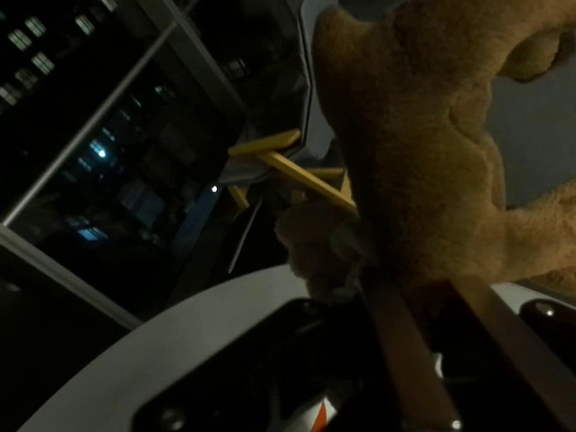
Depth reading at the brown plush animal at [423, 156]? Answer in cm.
Approx. 11.5 cm.
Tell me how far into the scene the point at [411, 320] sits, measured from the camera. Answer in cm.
Approx. 10.3 cm.
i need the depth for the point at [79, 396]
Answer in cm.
Approx. 59.0 cm.
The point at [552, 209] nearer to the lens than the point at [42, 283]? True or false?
True.
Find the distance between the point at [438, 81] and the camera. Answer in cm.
Approx. 11.0 cm.
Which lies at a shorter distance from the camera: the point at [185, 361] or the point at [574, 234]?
The point at [574, 234].
